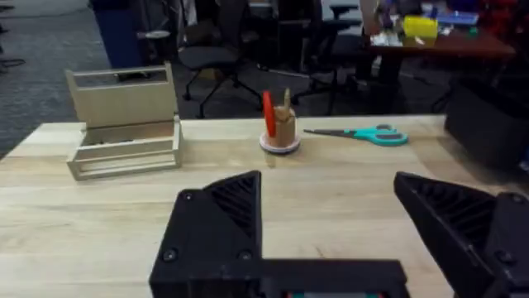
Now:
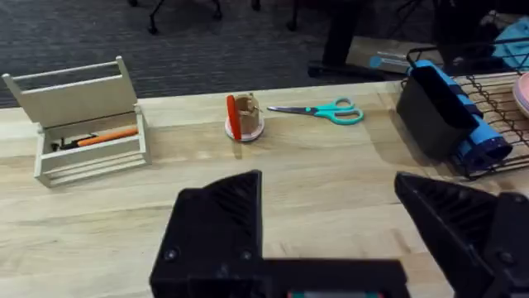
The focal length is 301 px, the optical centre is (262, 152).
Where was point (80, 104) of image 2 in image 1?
[126, 107]
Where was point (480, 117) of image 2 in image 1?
out of view
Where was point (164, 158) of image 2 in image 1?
[195, 163]
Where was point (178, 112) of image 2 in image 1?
[215, 130]
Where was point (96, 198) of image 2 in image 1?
[119, 191]
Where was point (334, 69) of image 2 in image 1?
hidden
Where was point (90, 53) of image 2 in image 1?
hidden
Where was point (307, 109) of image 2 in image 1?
[346, 131]
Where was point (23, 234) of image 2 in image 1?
[39, 216]
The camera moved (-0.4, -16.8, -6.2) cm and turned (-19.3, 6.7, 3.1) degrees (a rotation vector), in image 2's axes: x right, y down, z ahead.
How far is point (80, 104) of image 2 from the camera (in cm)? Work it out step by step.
In image 1: (126, 107)
Lens distortion: small
Without the rotation = (126, 107) rotated by (19.3, -6.7, -3.1) degrees = (55, -4)
Parallax in y = -4 − 104 = -108 px
Pixels from centre = -4 − 152 = -156 px
Depth = (focal length × move down − pixels from centre × move ahead) ÷ parallax = (301 × (-16.8) − (-156) × (-6.2)) ÷ (-108) = (-5056.8 − 967.2) ÷ (-108) = -6024 ÷ (-108) = 55.8 cm
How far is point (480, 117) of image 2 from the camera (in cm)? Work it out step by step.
In image 1: out of view, so can't triangulate
Estimated depth ≈ 56.7 cm
